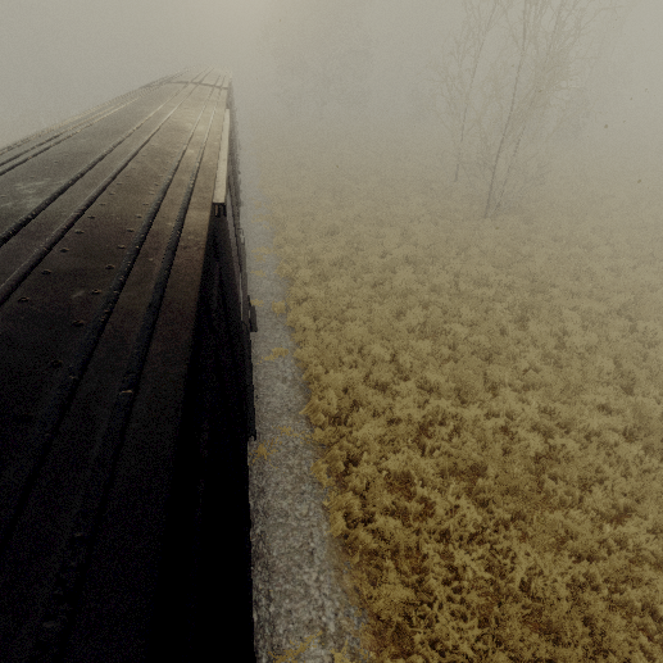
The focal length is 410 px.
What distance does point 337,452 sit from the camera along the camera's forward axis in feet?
25.1

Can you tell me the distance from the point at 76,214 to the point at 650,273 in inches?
646

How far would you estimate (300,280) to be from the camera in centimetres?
1371

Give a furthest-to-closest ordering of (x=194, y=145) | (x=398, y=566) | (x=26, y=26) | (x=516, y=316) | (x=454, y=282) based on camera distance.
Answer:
(x=26, y=26) > (x=454, y=282) > (x=516, y=316) > (x=398, y=566) > (x=194, y=145)

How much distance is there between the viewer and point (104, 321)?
6.96ft

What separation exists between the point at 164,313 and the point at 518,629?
5.81 meters

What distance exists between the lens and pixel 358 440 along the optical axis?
7.80 meters

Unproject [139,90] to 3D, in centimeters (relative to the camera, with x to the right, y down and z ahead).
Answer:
(-653, -816, 1365)

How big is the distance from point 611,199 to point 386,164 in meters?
12.7

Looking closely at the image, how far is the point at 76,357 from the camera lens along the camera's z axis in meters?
1.86

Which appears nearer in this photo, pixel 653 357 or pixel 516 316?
pixel 653 357

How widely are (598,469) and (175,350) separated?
8.57m

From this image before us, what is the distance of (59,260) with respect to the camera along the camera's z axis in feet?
8.50

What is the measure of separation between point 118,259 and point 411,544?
6163mm

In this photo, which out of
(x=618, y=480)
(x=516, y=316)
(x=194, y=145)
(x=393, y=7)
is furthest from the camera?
(x=393, y=7)

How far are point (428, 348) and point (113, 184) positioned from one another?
7.98m

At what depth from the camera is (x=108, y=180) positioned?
13.1 ft

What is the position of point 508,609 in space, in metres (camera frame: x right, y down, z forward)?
(2.31, 3.66, 5.48)

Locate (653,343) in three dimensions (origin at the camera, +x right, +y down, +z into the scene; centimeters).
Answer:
(811, 29, 1071)

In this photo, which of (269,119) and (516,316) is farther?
(269,119)

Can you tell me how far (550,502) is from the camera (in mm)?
7512

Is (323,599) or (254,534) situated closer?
(323,599)
